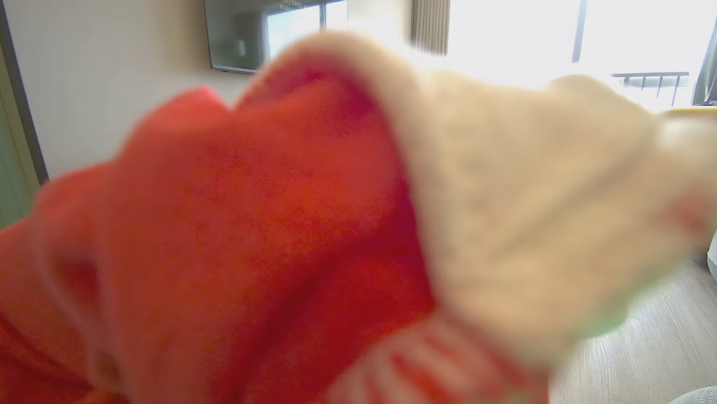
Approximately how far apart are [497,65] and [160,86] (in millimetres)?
2952

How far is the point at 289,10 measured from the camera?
1817 millimetres

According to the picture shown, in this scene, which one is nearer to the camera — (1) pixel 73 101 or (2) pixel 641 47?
(1) pixel 73 101

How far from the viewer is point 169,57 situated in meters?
1.384

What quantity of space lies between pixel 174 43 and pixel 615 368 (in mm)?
1956

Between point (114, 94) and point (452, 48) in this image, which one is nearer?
point (114, 94)

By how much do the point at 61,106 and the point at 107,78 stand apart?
0.203 meters

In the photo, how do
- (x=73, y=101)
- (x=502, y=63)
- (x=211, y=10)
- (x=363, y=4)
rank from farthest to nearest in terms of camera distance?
(x=502, y=63)
(x=363, y=4)
(x=211, y=10)
(x=73, y=101)

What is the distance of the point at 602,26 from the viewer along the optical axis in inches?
108.10

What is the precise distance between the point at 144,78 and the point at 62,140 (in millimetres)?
408

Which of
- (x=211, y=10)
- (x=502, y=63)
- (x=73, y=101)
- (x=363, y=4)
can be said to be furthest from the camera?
(x=502, y=63)

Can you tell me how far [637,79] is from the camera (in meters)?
2.742

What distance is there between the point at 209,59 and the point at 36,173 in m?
0.870

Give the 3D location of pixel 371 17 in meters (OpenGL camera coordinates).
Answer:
(0.103, 1.487, -2.583)

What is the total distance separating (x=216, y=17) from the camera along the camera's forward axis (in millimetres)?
1461

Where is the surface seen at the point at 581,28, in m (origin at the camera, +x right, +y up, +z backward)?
(1.910, 1.489, -2.806)

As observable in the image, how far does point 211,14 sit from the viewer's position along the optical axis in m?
1.436

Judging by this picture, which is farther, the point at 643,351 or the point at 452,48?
the point at 452,48

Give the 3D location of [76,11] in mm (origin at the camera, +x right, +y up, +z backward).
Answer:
(-1033, 699, -1080)

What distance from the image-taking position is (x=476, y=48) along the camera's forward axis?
125.54 inches

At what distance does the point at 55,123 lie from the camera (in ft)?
3.573

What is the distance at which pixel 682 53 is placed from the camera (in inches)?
101.04

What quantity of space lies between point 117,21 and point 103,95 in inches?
11.87
